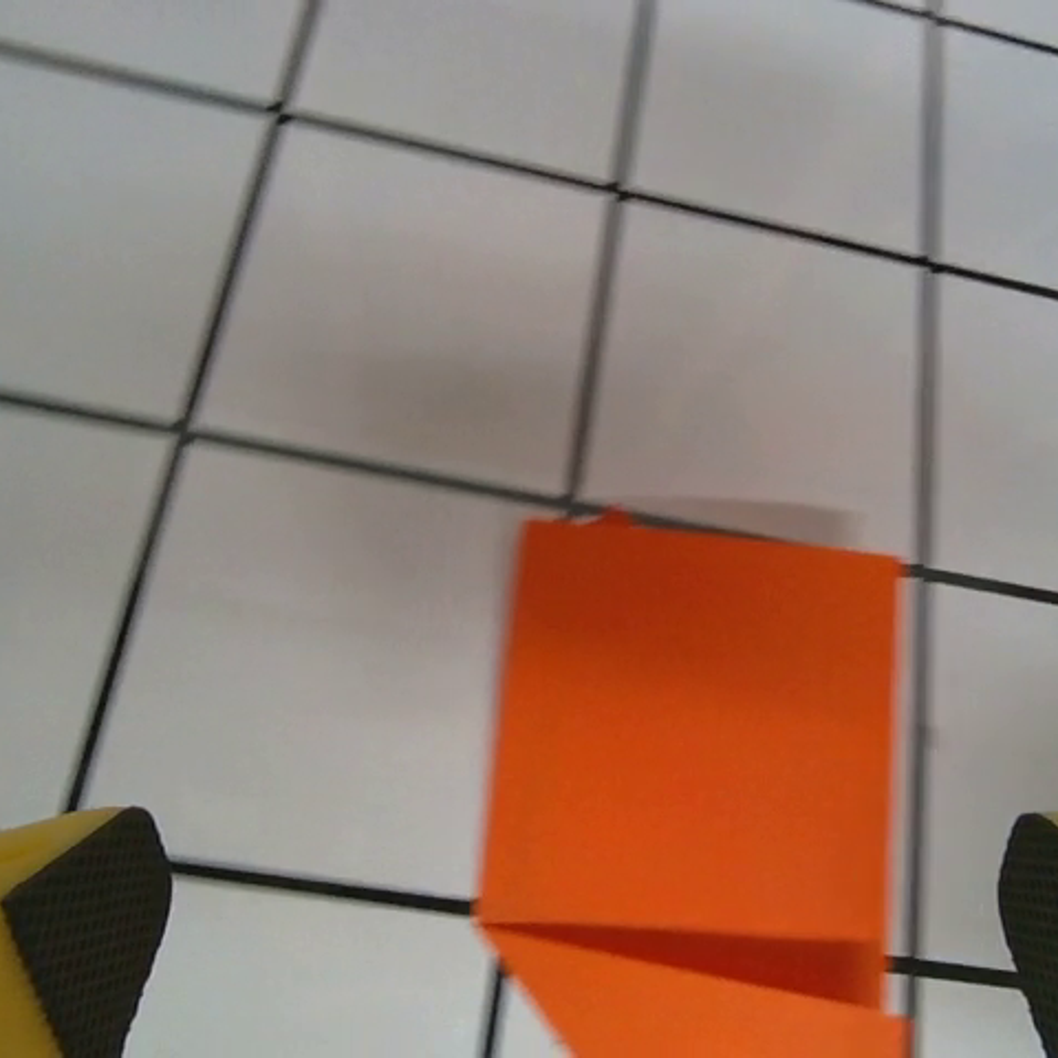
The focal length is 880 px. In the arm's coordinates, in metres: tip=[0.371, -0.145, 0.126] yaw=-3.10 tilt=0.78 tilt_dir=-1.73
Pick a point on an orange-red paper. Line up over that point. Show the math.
Orange-red paper: at (686, 898)
Spot straight below the gripper: (484, 827)
Error right in the image ≈ 0.046 m
Error up in the image ≈ -0.016 m
Image right, in the arm's axes = (cos(yaw), sin(yaw)) = (cos(-3.10), sin(-3.10)) = (-0.999, -0.042)
Image up, in the arm's axes = (-sin(yaw), cos(yaw)) = (0.042, -0.999)
Move = error right · image right + error up · image up = 0.046 · (-0.999, -0.042) + (-0.016) · (0.042, -0.999) = (-0.047, 0.014) m
Target = tip + move = (0.371, -0.145) + (-0.047, 0.014) = (0.324, -0.131) m
Length of the move = √((-0.047)² + 0.014²) = 0.049 m
Lined up already (within 0.02 m)? 0.049 ≥ 0.02, so no
